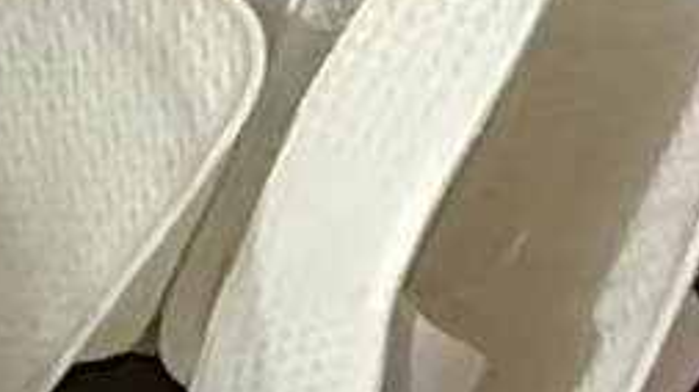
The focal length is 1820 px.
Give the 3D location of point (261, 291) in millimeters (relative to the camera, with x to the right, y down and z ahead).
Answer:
(-27, 29, 557)

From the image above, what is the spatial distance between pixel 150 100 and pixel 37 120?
3.6 cm

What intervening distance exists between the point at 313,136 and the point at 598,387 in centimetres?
11.5

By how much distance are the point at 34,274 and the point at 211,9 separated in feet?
0.322

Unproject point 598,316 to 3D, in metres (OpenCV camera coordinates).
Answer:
(0.075, 0.037, 0.564)

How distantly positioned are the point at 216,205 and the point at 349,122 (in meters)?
0.067

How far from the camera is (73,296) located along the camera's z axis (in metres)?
0.558

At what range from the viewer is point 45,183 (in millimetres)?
556

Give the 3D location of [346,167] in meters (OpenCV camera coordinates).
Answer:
(-0.001, -0.008, 0.528)

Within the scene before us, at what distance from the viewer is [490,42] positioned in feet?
1.645

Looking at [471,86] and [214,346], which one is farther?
[214,346]

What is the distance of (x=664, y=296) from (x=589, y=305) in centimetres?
2.2

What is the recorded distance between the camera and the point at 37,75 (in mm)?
561

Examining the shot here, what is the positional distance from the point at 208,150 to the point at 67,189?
4.6 centimetres

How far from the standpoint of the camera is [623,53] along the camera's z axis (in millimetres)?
566

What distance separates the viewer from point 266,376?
0.553m

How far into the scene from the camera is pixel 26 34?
564 mm

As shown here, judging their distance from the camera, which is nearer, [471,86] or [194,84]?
[471,86]

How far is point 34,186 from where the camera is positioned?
0.556m

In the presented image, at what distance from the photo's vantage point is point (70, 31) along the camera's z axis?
56.3 cm

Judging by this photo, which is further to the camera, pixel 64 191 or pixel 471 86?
pixel 64 191
